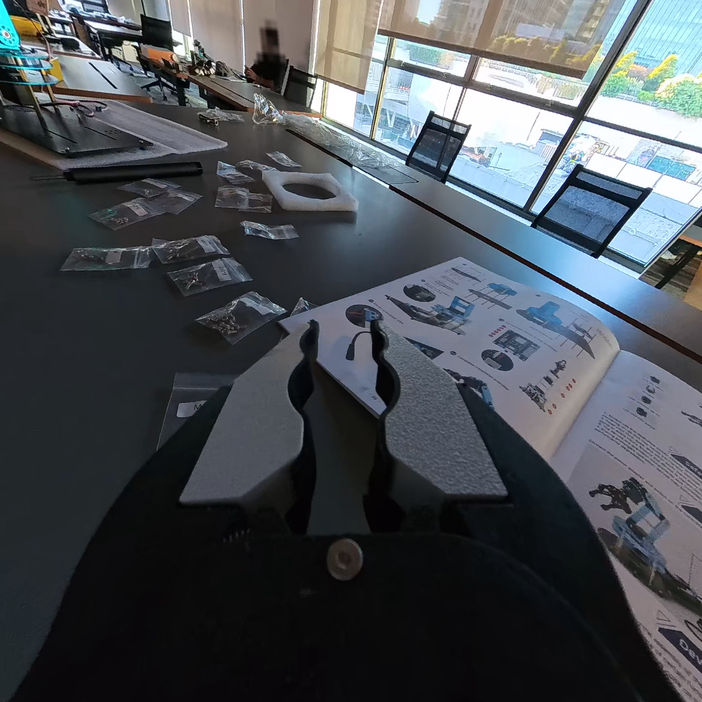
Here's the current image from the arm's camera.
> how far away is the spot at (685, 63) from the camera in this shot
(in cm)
211.6 cm from the camera.
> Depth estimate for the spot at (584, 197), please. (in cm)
It's about 191.2 cm away.
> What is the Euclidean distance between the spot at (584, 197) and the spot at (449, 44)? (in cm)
approx 257.1 cm
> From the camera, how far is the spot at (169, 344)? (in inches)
Roughly 8.4 in from the viewpoint.
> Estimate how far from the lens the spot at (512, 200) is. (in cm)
About 324.5 cm.
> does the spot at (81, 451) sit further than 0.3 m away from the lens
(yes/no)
No.
